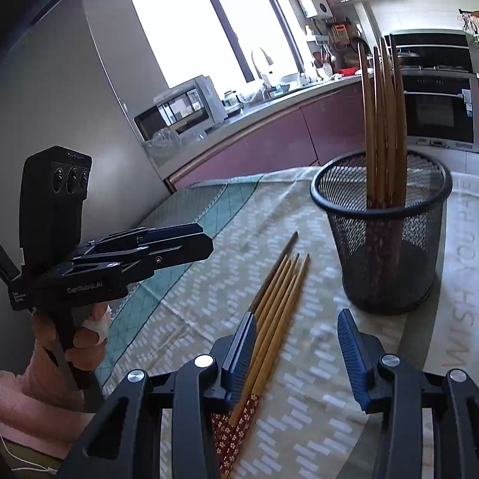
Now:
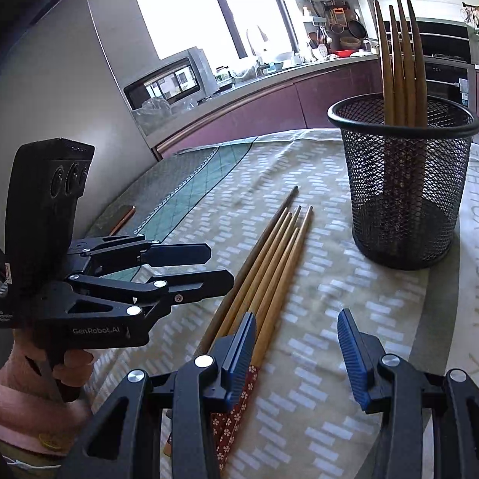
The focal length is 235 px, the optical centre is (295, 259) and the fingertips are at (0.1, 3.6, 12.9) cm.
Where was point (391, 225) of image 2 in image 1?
[371, 279]
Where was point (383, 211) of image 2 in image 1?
[365, 266]
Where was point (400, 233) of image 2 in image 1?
[377, 288]
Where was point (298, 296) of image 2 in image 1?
[293, 337]
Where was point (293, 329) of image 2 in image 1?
[288, 366]
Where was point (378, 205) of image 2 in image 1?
[361, 261]
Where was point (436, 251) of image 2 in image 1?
[413, 299]
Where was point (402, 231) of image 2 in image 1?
[378, 286]
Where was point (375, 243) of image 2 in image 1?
[358, 293]
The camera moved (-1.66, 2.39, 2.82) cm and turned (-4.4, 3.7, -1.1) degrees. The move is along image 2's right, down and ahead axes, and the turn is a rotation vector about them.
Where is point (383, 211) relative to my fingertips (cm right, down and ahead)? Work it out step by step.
Match in image 1: (365, 266)
Lens distortion: too large to triangulate
Depth ≈ 12.4 cm
Right of the camera ≈ 4.9 cm
Down from the camera ≈ -2.7 cm
Offset = (right, down, depth) - fingertips = (4.9, -2.7, 12.4) - (0.1, 3.6, 12.9) = (4.8, -6.3, -0.5) cm
Between the fingers? no
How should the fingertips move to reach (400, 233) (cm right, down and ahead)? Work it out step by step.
Match in image 1: (377, 288)
Lens distortion: too large to triangulate
Depth ≈ 12.8 cm
Right of the camera ≈ 6.2 cm
Down from the camera ≈ -1.5 cm
Offset = (right, down, depth) - fingertips = (6.2, -1.5, 12.8) - (0.1, 3.6, 12.9) = (6.1, -5.1, -0.1) cm
Between the fingers? no
